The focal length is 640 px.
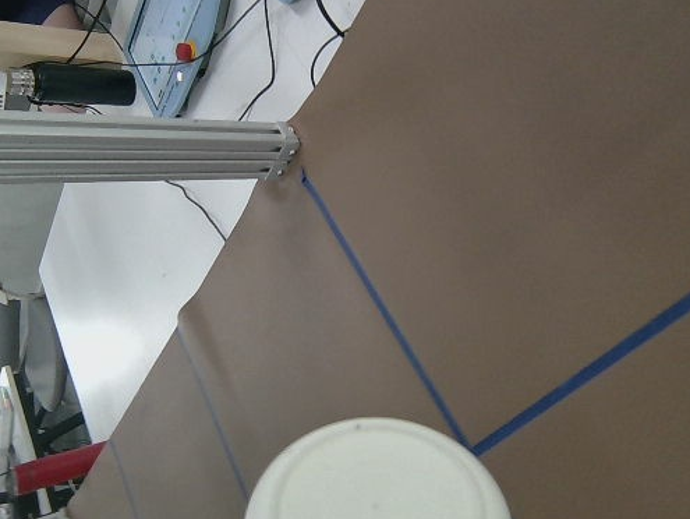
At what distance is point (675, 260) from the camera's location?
0.446 meters

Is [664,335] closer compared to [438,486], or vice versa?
[438,486]

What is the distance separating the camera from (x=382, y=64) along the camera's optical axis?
0.626 metres

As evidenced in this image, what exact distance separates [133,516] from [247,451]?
0.468 metres

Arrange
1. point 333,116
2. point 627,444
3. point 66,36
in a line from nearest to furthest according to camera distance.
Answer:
point 627,444, point 333,116, point 66,36

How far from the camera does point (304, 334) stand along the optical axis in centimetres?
75.9

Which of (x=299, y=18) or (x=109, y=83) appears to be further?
(x=109, y=83)

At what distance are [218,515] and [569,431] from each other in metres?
0.619

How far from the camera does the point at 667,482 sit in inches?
18.30

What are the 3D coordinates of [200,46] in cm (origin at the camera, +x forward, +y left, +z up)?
(101.4, 23.0, 33.8)

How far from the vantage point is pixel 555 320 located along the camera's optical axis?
0.517 metres

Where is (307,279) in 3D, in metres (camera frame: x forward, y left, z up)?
(0.747, 0.044, -0.023)

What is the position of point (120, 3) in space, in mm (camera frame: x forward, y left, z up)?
(1239, 438, 500)

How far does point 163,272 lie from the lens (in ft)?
4.079

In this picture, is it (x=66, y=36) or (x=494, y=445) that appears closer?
(x=494, y=445)

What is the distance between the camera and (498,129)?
0.538 metres

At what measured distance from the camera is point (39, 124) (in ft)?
1.761

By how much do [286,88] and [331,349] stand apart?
15.49 inches

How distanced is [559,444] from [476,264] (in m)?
0.161

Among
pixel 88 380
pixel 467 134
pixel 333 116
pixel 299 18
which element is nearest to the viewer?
pixel 467 134

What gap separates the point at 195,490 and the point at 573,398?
68.6 centimetres

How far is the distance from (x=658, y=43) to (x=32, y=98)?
108.7 centimetres

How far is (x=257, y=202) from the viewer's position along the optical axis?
80.3 cm
